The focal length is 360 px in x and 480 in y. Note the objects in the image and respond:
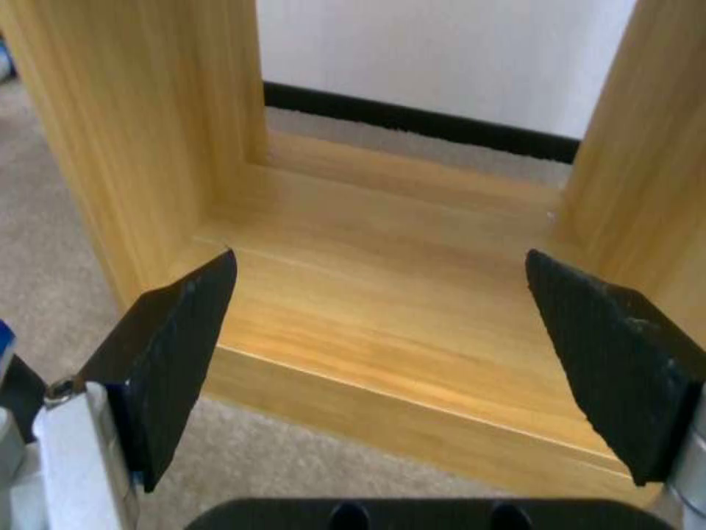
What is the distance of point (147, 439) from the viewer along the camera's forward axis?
0.248ft

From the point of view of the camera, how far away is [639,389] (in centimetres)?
7.9

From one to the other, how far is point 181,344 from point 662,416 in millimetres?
109

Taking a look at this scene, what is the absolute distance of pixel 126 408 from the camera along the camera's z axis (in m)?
0.071

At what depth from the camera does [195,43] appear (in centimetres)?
45.3

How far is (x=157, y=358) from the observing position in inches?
3.13

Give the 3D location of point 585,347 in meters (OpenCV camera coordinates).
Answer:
(0.062, 0.017, 0.096)

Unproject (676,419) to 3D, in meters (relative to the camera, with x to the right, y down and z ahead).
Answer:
(0.065, 0.024, 0.072)

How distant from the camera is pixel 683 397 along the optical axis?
0.234 feet

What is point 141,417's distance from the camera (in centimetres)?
7.3

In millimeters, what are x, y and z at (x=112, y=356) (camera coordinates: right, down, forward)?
(-53, 15, 77)

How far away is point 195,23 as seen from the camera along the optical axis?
0.444 m

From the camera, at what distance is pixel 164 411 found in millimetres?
82
